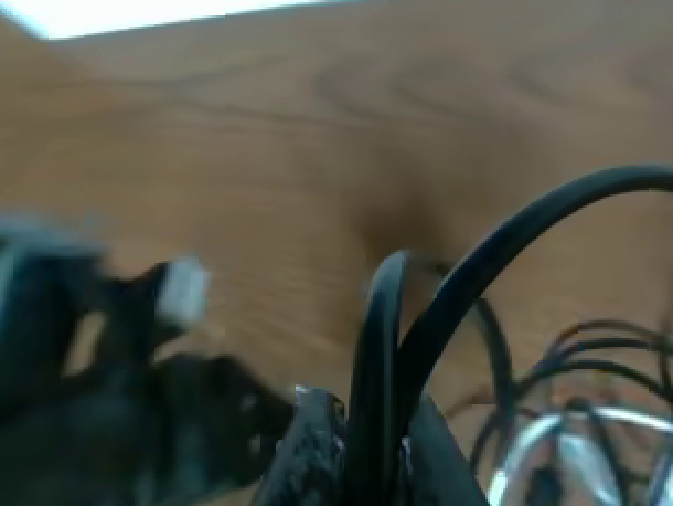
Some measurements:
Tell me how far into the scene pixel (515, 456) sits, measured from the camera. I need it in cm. 46.7
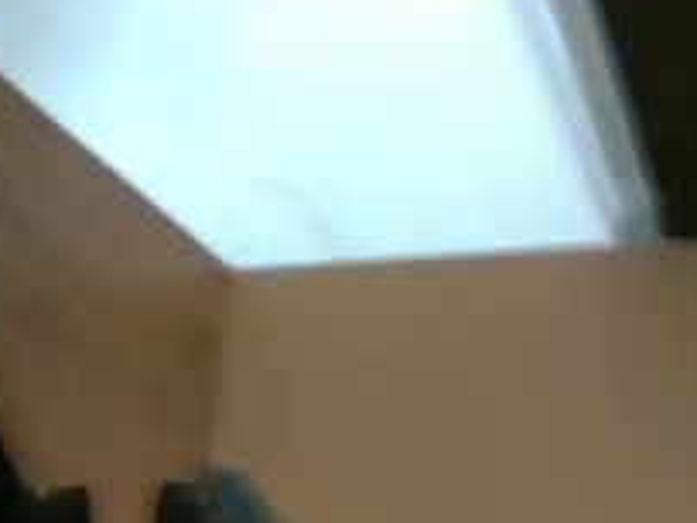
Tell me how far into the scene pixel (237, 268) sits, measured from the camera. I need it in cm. 109.5
